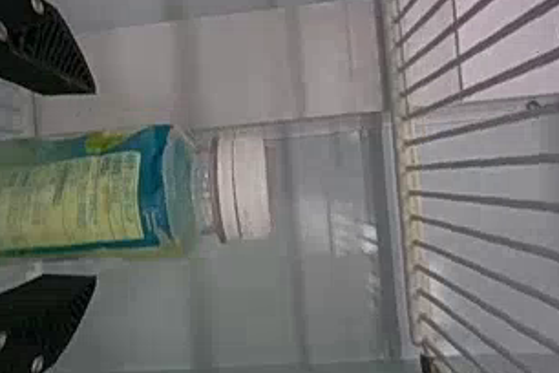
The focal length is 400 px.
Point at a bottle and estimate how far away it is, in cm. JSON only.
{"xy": [103, 192], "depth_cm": 13.5}
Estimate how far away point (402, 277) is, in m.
0.300
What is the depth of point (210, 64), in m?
0.295
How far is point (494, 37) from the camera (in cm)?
15.9
